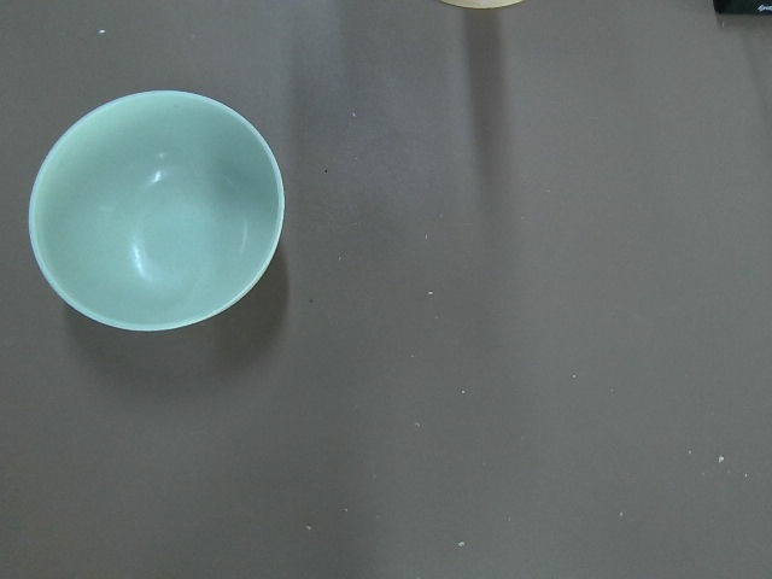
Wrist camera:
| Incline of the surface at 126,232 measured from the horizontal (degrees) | 30° |
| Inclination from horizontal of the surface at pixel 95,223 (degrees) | 56° |
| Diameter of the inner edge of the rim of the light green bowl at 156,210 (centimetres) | 12.8 cm |
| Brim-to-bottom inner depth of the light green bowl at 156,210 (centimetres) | 5.3 cm |
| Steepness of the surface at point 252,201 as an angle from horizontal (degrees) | 57° |
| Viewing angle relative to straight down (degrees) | 12° |
